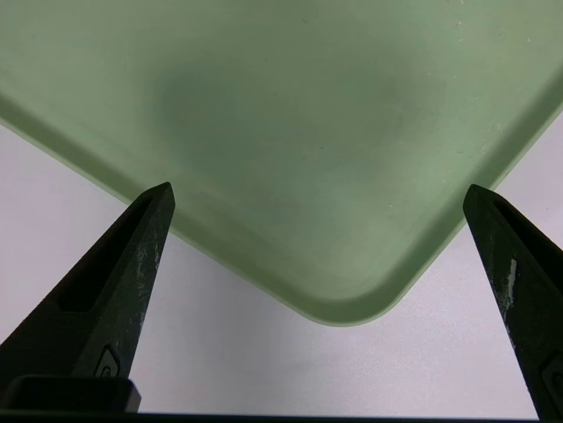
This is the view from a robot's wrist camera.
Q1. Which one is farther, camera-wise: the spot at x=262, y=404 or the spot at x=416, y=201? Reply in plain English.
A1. When the spot at x=262, y=404 and the spot at x=416, y=201 are compared by camera distance, the farther is the spot at x=262, y=404.

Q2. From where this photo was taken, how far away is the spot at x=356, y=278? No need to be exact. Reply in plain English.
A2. Looking through the camera, the spot at x=356, y=278 is about 20 cm away.

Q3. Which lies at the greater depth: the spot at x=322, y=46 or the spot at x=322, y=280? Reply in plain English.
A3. Out of the spot at x=322, y=46 and the spot at x=322, y=280, the one further from the camera is the spot at x=322, y=280.

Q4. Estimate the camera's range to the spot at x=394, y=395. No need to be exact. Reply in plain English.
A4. The range from the camera to the spot at x=394, y=395 is 22 cm.

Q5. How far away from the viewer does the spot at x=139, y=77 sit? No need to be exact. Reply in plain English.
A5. Looking through the camera, the spot at x=139, y=77 is about 17 cm away.

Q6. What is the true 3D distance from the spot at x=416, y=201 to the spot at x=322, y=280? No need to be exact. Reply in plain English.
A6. The distance of the spot at x=416, y=201 from the spot at x=322, y=280 is about 6 cm.

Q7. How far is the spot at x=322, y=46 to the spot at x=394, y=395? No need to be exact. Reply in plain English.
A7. The distance separating the spot at x=322, y=46 and the spot at x=394, y=395 is roughly 19 cm.

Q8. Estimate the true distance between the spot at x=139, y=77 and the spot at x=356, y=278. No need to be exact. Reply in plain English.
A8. Measured point to point, the spot at x=139, y=77 and the spot at x=356, y=278 are 14 cm apart.

